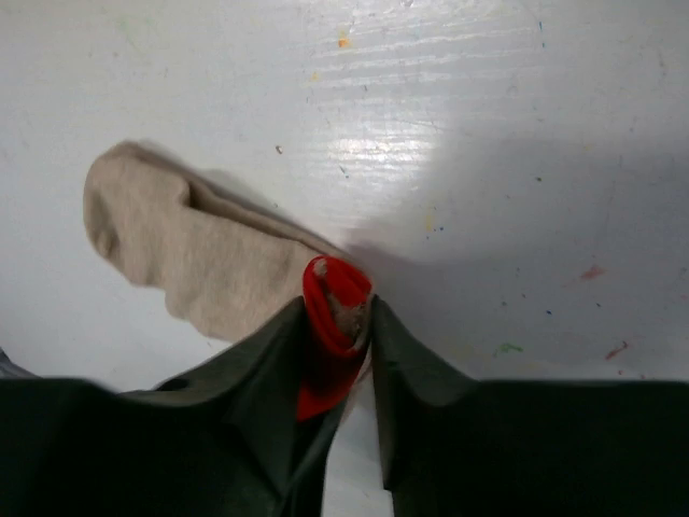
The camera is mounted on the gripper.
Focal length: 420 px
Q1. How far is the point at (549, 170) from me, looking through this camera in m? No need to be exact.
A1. roughly 0.11 meters

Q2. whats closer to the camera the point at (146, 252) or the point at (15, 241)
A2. the point at (146, 252)

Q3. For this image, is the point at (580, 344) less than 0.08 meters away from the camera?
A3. no

